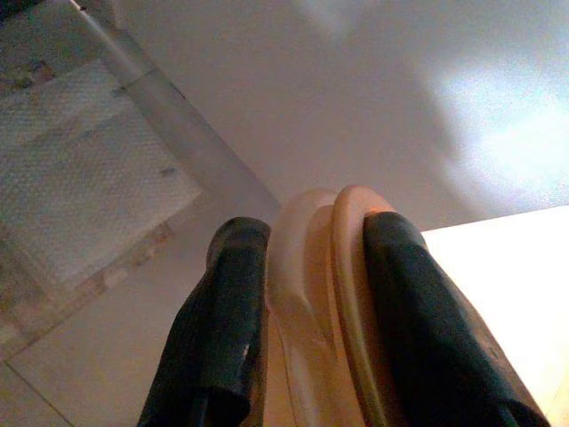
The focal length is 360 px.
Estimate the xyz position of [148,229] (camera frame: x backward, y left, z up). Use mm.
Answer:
(-616, 236, -29)

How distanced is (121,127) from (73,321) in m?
0.33

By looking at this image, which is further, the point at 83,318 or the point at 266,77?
the point at 83,318

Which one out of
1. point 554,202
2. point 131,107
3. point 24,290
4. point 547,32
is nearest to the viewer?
point 547,32

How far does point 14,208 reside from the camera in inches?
21.70

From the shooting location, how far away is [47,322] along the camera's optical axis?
555mm

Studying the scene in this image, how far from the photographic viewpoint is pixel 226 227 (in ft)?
0.33

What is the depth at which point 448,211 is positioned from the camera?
39.3 cm

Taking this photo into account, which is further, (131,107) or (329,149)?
(131,107)

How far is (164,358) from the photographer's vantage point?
60 millimetres

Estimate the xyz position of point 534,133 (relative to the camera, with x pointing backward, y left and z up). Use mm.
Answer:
(-267, -181, 57)

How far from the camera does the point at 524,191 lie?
30.8 cm

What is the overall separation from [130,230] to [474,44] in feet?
1.80

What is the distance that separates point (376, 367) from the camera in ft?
0.20

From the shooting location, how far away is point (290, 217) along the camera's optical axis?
9.2 cm

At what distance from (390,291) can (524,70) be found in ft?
0.81

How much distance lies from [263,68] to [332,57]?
117 millimetres

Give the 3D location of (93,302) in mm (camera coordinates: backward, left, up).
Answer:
(-579, 310, -145)

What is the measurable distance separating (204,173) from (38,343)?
0.37 m

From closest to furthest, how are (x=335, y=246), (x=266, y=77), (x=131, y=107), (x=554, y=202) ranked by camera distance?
1. (x=335, y=246)
2. (x=554, y=202)
3. (x=266, y=77)
4. (x=131, y=107)

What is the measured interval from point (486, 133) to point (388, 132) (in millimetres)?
99

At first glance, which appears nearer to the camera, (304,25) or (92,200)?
(304,25)

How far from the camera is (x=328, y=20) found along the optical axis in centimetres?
32.5
